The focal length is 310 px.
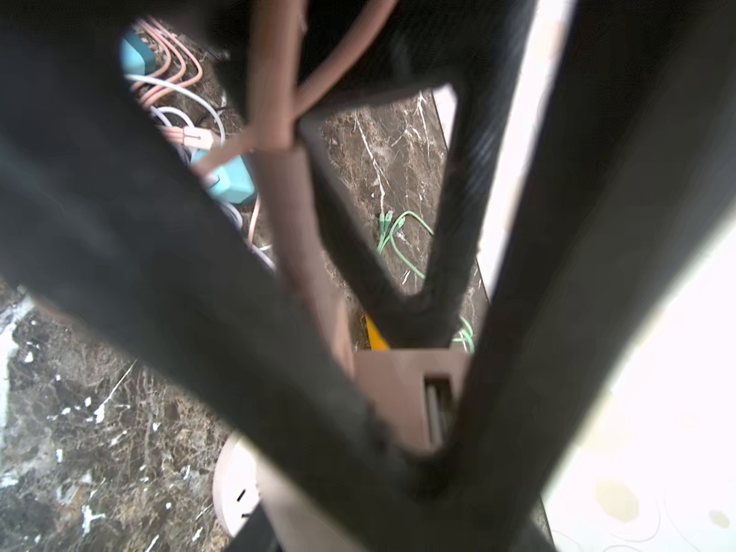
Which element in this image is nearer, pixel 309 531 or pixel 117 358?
pixel 309 531

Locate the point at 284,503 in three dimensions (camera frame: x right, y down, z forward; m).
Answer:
(-0.012, 0.031, 0.046)

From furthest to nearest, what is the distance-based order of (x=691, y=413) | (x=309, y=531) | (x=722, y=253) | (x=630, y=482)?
1. (x=630, y=482)
2. (x=691, y=413)
3. (x=722, y=253)
4. (x=309, y=531)

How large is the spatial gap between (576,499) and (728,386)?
0.896 ft

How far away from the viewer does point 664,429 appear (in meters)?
0.395

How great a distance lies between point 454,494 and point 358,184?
16.34 inches

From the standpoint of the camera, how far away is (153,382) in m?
0.244

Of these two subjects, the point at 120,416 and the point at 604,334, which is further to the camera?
the point at 120,416

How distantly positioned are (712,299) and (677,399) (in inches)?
5.19

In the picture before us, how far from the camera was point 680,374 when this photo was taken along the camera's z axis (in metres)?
0.380

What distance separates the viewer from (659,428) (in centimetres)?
39.9

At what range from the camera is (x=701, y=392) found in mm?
365

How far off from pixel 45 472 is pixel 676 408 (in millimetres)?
636

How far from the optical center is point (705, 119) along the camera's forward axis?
25 mm

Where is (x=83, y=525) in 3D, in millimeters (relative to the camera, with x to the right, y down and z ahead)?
(-175, 144, 206)

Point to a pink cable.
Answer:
(277,120)

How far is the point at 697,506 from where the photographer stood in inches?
14.64

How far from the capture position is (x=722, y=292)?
0.347m
